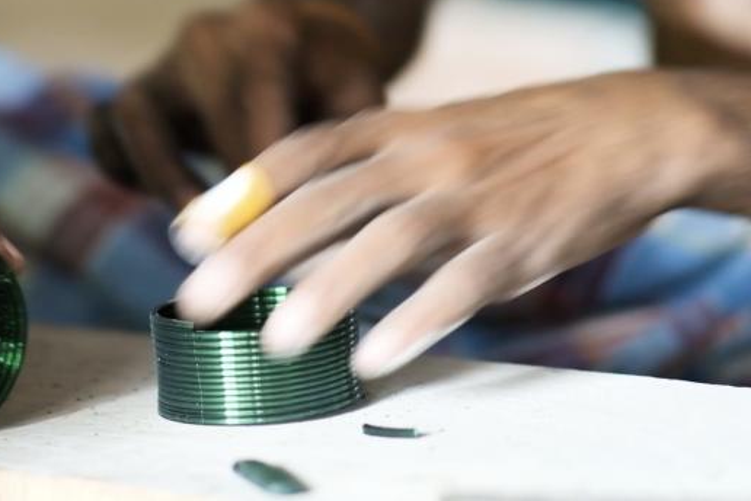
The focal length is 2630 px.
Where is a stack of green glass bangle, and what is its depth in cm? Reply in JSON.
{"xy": [245, 372], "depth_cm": 82.5}
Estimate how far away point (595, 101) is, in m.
0.896
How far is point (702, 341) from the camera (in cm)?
111.6
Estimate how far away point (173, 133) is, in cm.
115.0
